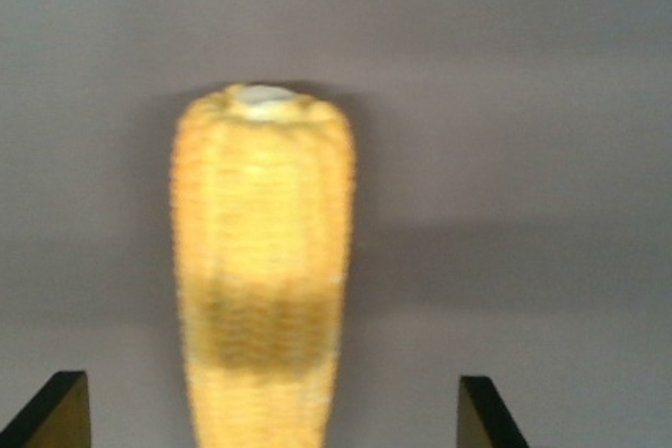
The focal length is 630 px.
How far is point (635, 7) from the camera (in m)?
0.18
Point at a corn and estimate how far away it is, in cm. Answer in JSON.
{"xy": [260, 151], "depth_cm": 16.2}
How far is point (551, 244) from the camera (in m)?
0.21
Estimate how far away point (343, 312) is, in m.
0.23
